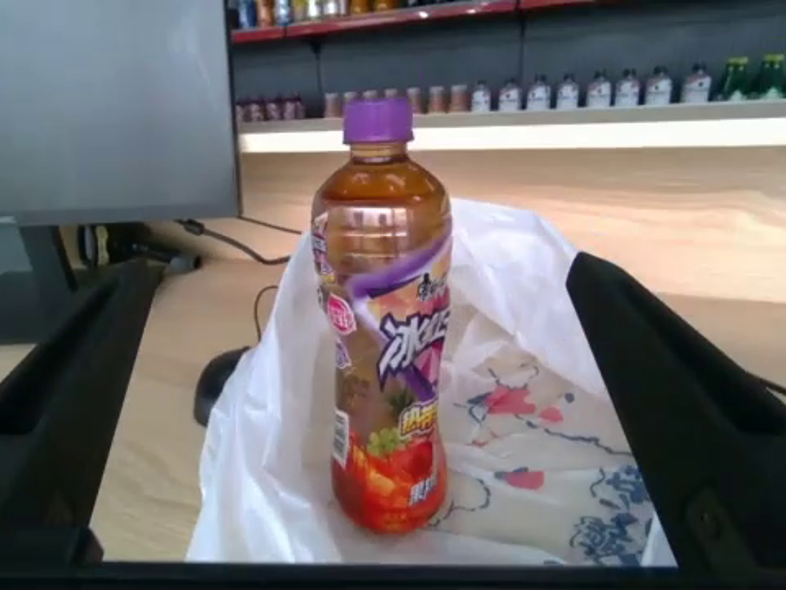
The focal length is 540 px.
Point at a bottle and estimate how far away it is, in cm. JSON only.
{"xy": [380, 223], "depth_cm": 21.3}
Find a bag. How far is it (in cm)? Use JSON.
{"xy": [547, 505], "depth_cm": 29.3}
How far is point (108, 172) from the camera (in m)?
0.53
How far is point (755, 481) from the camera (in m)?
0.07
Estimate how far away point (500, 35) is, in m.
1.63
